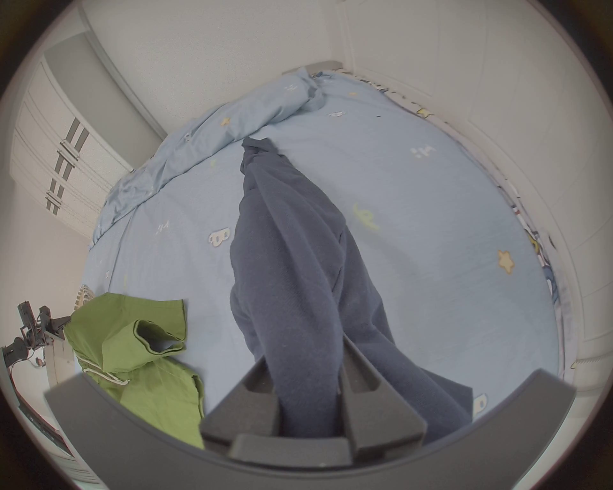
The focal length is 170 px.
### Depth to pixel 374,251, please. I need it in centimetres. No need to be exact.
Close to 20 centimetres.

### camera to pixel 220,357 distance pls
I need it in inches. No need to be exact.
Around 7 inches.

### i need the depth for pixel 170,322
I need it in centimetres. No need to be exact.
It's 22 centimetres away.

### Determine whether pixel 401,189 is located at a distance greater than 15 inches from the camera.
no

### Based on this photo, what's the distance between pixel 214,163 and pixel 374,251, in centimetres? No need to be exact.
About 47 centimetres.

